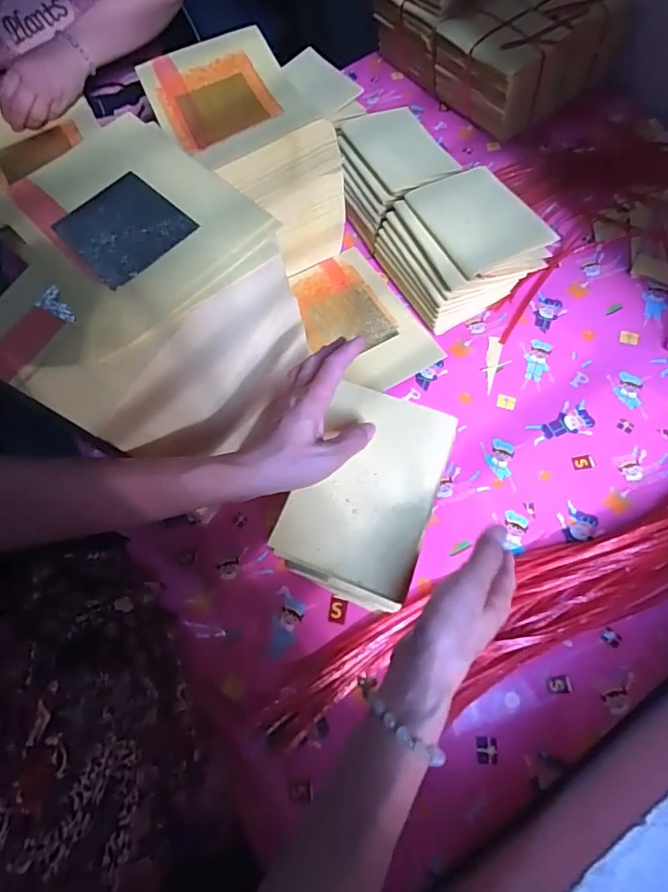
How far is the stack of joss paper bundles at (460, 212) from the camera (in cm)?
72.0
